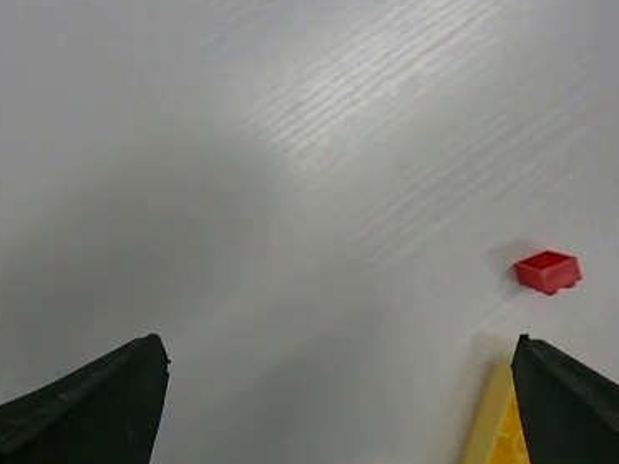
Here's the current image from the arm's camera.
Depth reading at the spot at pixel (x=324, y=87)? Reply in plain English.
The depth is 24.2 cm.
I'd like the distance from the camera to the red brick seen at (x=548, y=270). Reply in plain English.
23.7 cm from the camera.
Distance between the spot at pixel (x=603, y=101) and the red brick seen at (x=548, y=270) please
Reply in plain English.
Around 7.5 cm, point to point.
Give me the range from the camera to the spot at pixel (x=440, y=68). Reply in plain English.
24.6 cm.
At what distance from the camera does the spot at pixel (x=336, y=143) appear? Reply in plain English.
Its depth is about 24.5 cm.
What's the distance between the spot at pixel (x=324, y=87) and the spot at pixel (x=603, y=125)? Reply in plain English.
I get 11.3 cm.
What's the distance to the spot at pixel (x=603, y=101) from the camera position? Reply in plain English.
Estimated at 25.4 cm.
